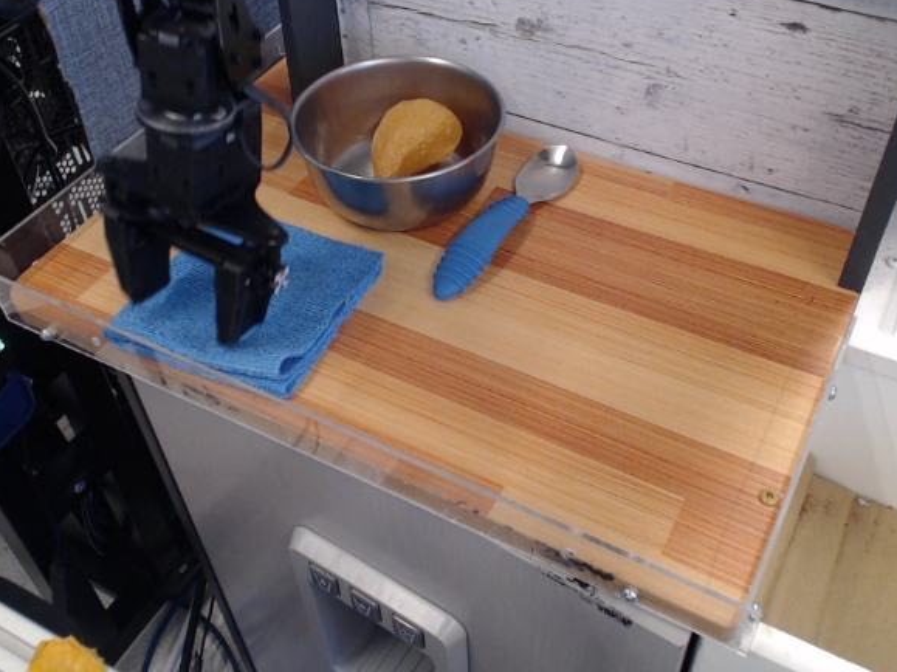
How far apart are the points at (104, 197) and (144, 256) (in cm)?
3.3
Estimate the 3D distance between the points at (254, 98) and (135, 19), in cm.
5.9
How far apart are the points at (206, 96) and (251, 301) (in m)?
0.10
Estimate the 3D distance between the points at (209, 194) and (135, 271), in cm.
7.0
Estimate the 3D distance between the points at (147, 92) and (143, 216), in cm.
7.3
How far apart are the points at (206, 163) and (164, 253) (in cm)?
8.4
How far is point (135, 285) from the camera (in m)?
0.46
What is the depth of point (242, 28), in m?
0.38
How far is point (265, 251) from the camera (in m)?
0.41
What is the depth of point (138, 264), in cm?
45.1
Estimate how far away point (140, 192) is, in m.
0.42
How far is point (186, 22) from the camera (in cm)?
37.9
